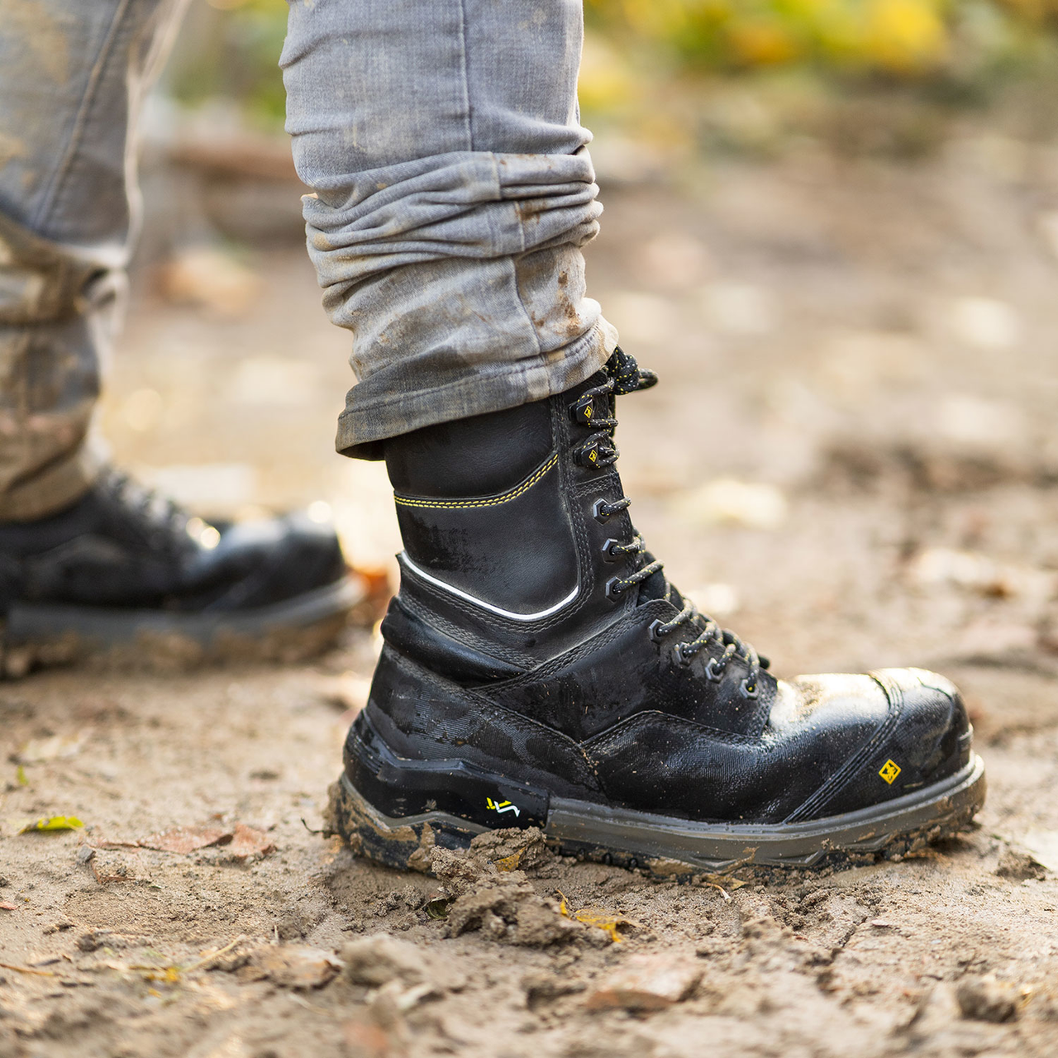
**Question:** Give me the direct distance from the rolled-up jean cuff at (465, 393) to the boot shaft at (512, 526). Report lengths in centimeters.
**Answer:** 7.2

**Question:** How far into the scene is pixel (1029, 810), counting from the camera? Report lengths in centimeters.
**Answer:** 84.0

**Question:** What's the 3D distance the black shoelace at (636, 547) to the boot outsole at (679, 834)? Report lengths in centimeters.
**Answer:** 14.1

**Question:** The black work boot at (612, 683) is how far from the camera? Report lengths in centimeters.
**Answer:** 75.5

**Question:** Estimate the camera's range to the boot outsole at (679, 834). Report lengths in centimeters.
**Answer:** 76.3

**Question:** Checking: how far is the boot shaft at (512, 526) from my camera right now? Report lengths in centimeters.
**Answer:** 73.9

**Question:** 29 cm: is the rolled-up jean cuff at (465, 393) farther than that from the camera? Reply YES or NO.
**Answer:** YES

